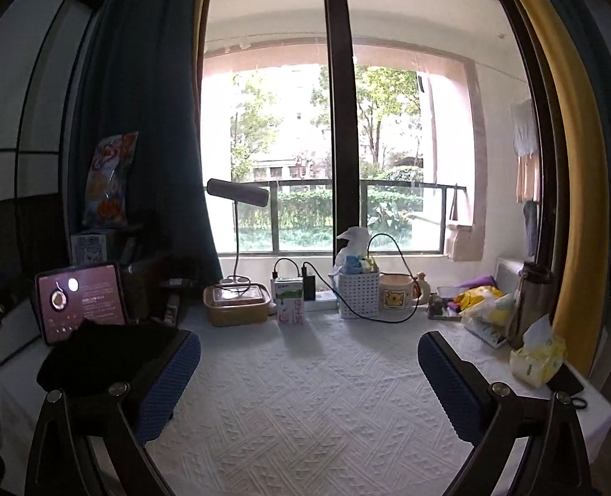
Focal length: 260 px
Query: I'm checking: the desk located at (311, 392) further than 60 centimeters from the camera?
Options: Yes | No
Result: No
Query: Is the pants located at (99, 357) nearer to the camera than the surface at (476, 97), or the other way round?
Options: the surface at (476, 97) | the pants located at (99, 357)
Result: the pants located at (99, 357)
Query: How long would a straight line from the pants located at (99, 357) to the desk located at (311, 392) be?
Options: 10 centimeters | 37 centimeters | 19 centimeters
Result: 37 centimeters
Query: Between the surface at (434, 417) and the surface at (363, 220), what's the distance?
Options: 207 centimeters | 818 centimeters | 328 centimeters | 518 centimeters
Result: 207 centimeters
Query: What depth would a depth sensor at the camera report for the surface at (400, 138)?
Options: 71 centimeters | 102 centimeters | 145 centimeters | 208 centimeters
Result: 208 centimeters
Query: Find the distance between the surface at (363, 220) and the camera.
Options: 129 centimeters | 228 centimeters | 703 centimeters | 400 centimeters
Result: 228 centimeters
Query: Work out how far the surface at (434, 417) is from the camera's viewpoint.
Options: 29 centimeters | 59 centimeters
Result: 29 centimeters
